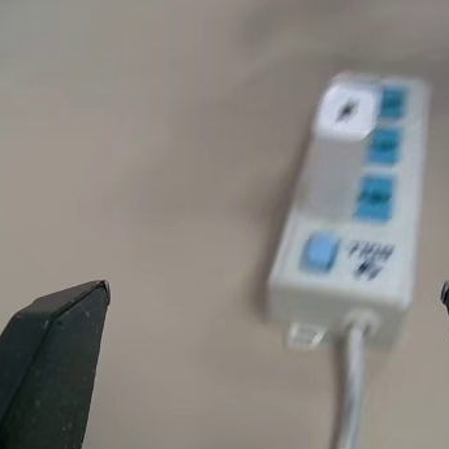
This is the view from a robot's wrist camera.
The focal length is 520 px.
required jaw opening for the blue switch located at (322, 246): 13 millimetres.
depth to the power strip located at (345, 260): 208 millimetres.
